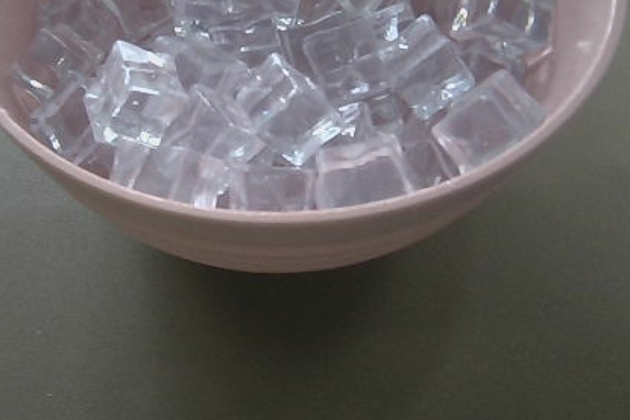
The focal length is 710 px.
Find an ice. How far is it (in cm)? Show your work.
Position in the image: (489, 120)
Endpoints: (446, 152), (525, 92)
Apparent span = √((525 - 446)² + (152 - 92)²) = 99 px
True span ≈ 2.8 cm
Depth = focal length × true span / apparent span = 710 × 2.8 / 99 = 20.1 cm
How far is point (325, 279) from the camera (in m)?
0.255
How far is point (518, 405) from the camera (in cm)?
22.7
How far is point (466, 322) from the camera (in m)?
0.243
